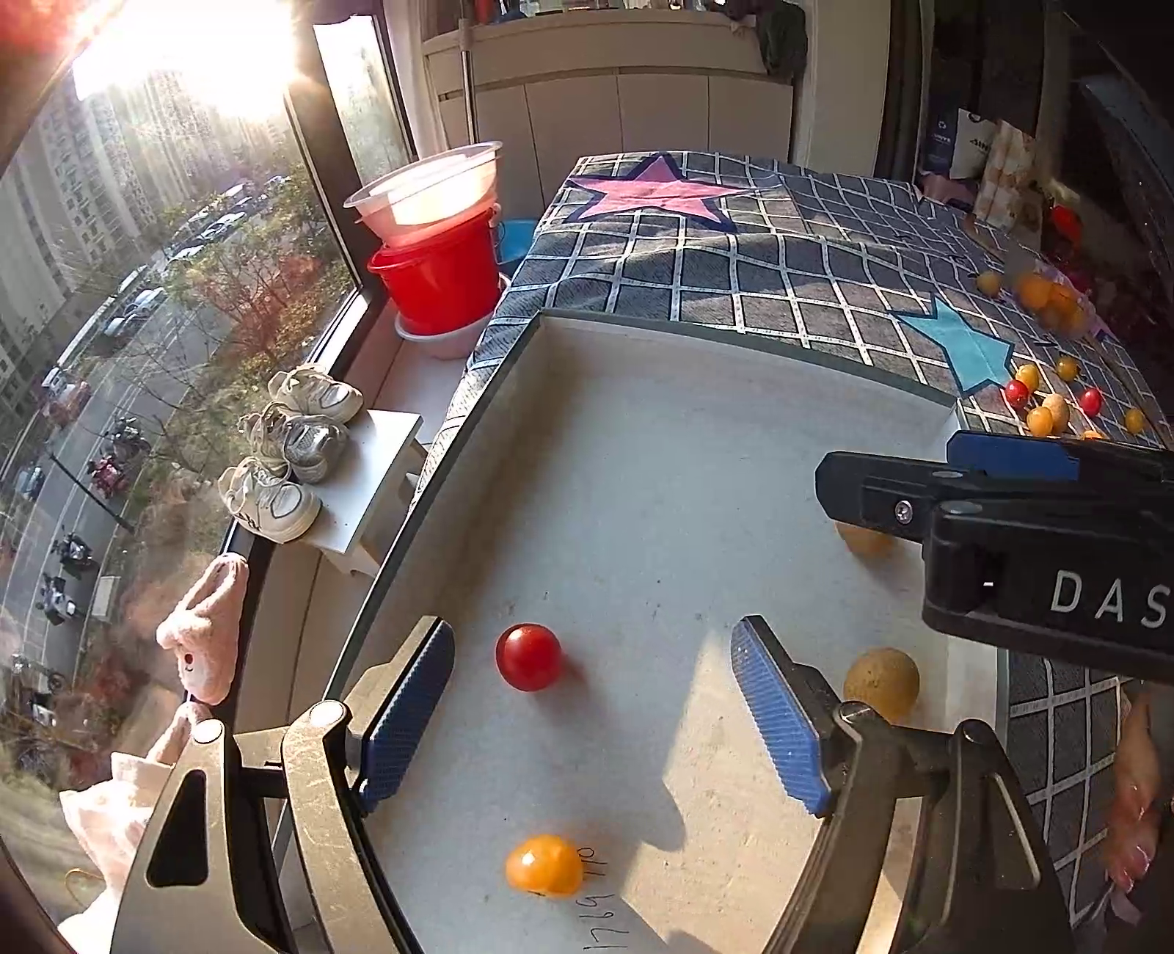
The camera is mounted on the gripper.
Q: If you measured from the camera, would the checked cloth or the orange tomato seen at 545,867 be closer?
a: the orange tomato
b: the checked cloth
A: a
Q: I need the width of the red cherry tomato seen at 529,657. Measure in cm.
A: 2.2 cm.
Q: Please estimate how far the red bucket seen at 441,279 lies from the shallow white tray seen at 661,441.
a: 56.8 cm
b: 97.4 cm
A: b
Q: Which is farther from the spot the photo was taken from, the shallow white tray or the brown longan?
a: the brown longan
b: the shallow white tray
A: b
